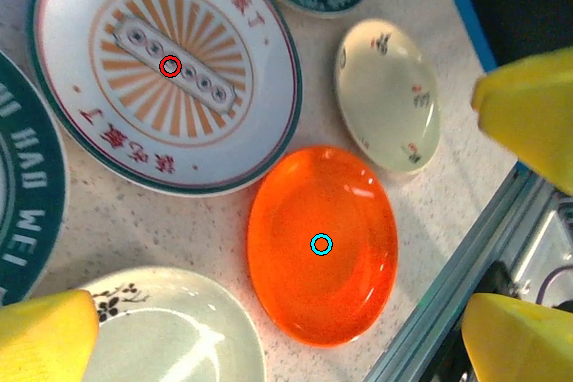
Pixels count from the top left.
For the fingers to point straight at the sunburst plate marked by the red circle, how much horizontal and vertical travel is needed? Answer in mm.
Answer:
73 millimetres left and 26 millimetres up
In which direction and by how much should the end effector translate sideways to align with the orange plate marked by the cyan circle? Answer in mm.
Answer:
34 millimetres right
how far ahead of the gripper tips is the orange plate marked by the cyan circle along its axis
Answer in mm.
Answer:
172 millimetres
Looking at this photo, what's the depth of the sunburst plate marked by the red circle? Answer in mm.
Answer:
244 millimetres
